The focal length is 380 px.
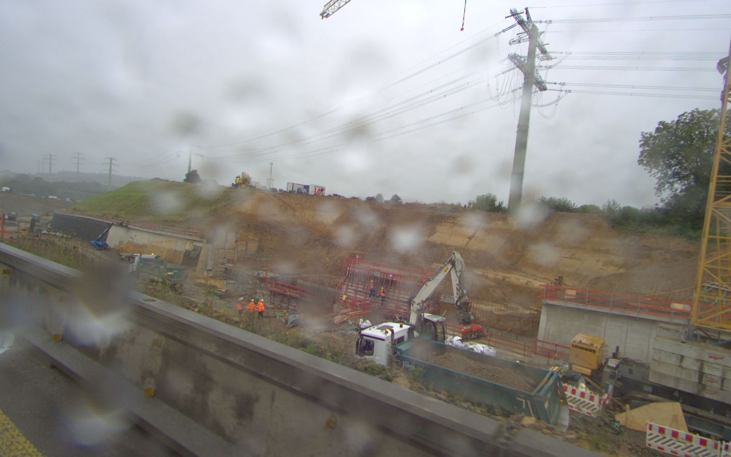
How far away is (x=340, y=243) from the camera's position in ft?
212

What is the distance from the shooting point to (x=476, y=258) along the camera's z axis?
181ft

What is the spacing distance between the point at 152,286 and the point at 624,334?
1675 inches

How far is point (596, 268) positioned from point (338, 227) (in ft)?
134

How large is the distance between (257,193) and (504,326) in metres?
56.7

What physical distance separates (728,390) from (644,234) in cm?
3499

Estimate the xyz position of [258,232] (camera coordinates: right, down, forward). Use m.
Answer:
(-19.91, -1.19, 68.63)

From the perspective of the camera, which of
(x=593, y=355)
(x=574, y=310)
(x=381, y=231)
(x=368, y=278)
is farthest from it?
(x=381, y=231)

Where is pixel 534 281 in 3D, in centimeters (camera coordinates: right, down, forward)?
(2052, 501, 4599)

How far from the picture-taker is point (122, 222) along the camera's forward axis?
78.3 meters

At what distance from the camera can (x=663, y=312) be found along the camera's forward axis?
90.4 feet

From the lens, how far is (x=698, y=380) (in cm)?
1547

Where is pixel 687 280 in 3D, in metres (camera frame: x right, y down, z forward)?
(25.47, 3.17, 29.86)

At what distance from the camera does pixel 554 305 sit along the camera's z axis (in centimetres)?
2992

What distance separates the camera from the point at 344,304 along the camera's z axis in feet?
130

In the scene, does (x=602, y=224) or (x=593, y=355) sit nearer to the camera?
(x=593, y=355)

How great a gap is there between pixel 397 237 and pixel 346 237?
8874 millimetres

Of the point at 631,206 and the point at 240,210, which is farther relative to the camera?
the point at 240,210

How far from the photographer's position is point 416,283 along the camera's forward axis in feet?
117

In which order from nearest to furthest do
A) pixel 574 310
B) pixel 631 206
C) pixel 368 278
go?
1. pixel 574 310
2. pixel 368 278
3. pixel 631 206

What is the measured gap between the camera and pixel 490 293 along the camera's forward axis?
4515cm

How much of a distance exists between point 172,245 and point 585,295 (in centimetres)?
6257

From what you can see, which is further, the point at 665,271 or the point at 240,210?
the point at 240,210
